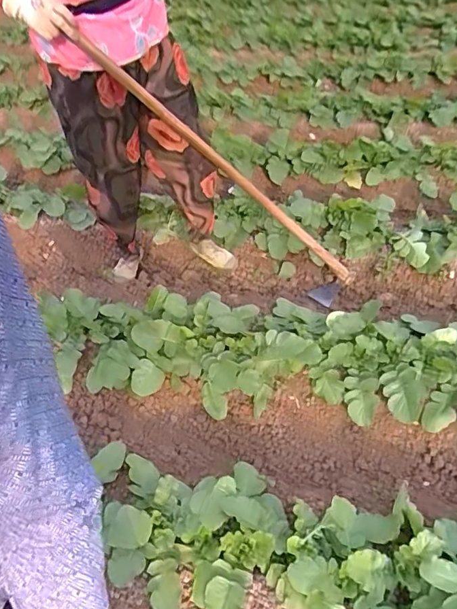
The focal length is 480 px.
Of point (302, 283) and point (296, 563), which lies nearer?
point (296, 563)

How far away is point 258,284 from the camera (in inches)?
71.41

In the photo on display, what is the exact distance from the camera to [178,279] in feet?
6.006

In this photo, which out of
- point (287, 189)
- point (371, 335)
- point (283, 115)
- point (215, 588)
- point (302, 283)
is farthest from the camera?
point (283, 115)

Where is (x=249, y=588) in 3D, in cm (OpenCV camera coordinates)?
(4.8, 63.8, 104.1)

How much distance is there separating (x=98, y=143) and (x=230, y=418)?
0.906 m

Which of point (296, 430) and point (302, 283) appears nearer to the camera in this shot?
point (296, 430)

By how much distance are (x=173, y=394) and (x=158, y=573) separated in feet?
1.807

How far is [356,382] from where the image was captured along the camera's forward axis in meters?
1.402

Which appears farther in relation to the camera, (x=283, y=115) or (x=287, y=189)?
(x=283, y=115)

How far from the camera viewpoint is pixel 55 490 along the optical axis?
0.332 m

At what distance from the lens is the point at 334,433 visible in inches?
55.63

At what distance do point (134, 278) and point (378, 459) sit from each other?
107.8cm

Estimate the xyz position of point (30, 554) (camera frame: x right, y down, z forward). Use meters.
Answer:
(-0.156, 0.197, 0.366)

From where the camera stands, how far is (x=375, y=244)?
187.2cm

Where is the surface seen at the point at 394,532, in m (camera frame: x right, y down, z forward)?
(0.383, 0.528, 1.082)

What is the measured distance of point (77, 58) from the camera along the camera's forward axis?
3.956 feet

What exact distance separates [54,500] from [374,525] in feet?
3.196

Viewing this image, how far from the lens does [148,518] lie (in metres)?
1.126

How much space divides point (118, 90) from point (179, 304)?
634 millimetres

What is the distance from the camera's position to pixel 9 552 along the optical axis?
374mm

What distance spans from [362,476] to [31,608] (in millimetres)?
1129

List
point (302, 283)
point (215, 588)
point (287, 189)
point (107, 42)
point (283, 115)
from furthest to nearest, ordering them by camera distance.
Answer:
point (283, 115) > point (287, 189) > point (302, 283) > point (107, 42) > point (215, 588)
